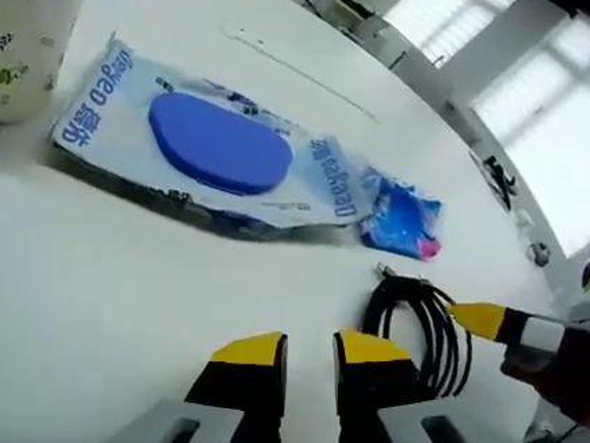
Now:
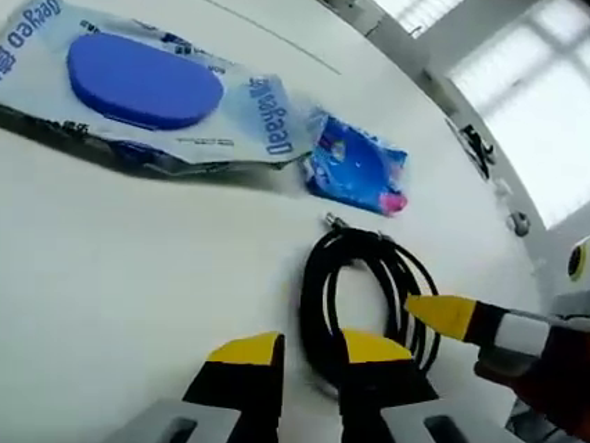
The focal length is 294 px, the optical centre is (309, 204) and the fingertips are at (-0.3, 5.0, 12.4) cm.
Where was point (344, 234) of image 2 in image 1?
[392, 281]
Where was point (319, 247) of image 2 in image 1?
[374, 294]
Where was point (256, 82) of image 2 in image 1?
[316, 143]
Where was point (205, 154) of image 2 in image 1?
[288, 218]
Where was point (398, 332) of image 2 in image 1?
[433, 365]
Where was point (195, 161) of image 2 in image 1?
[282, 226]
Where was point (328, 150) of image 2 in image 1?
[377, 204]
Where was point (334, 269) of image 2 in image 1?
[387, 312]
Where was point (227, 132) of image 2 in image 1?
[301, 195]
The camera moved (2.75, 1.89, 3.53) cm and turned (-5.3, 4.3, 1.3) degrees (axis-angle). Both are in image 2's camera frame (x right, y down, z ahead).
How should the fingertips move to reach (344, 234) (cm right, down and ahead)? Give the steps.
Match in image 1: (392, 281)
Lens distortion: too large to triangulate
Estimated depth ≈ 18.4 cm
Right of the camera = (x - centre x) · depth / focal length = (344 - 309) · 18.4 / 294 = 2.2 cm
Down from the camera = (y - centre y) · depth / focal length = (234 - 204) · 18.4 / 294 = 1.9 cm
From the fingertips = (right, down, depth) - fingertips = (2.2, 1.9, 18.4) - (-0.3, 5.0, 12.4) = (2.5, -3.1, 6.0) cm
Would the fingertips close on that exact spot? no
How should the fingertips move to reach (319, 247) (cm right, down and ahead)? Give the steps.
Match in image 1: (374, 294)
Lens distortion: too large to triangulate
Estimated depth ≈ 16.7 cm
Right of the camera = (x - centre x) · depth / focal length = (319 - 309) · 16.7 / 294 = 0.6 cm
Down from the camera = (y - centre y) · depth / focal length = (247 - 204) · 16.7 / 294 = 2.4 cm
From the fingertips = (right, down, depth) - fingertips = (0.6, 2.4, 16.7) - (-0.3, 5.0, 12.4) = (0.9, -2.6, 4.3) cm
Would the fingertips close on that exact spot? no
